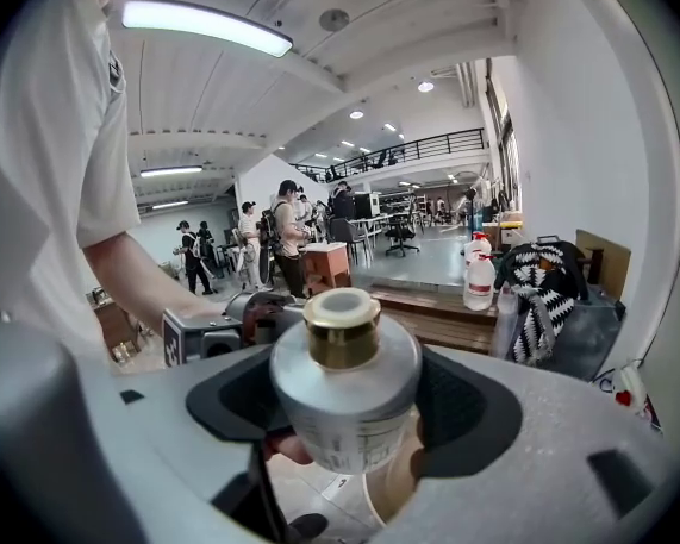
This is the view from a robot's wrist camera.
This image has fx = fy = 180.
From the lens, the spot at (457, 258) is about 258cm away.
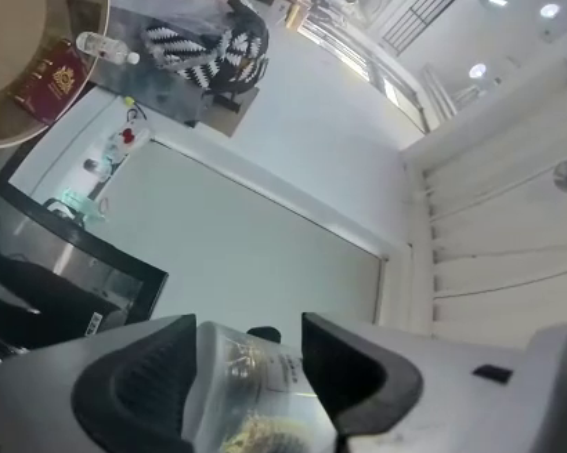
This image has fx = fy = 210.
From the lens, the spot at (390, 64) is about 449cm away.
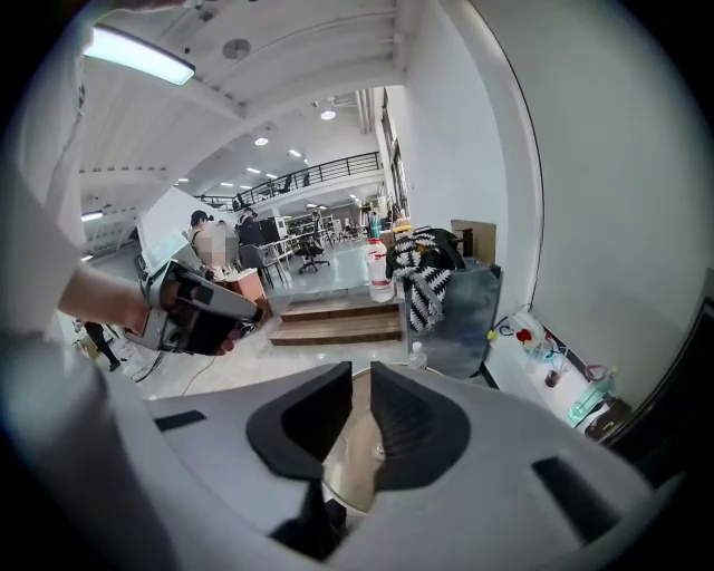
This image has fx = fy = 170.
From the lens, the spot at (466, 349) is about 89cm away.
